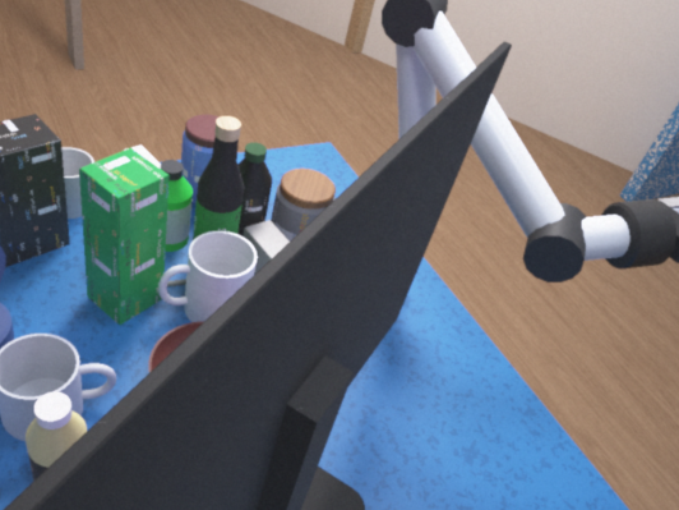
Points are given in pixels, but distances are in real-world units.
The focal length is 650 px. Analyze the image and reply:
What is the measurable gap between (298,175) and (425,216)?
39.9 cm

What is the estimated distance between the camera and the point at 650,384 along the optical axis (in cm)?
216.7

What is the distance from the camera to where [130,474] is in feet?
0.842

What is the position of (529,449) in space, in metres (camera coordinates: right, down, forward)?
(0.236, 0.242, 0.819)

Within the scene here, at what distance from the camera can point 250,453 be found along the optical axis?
1.421 feet

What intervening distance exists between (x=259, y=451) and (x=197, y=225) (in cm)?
47.1

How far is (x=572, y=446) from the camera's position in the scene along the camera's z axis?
83.7cm

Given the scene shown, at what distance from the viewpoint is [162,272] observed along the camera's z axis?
2.724 ft

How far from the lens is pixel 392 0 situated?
0.702 metres

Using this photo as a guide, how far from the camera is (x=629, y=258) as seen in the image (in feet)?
2.271

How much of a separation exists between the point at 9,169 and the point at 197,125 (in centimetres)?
28.4

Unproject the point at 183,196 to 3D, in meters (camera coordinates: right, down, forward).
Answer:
(-0.212, -0.080, 0.883)

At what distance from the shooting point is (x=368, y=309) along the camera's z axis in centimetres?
57.4

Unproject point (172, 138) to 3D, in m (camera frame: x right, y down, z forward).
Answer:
(-0.663, -0.462, 2.595)

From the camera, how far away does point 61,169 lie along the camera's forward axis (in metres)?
0.815

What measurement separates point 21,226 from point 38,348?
7.96 inches
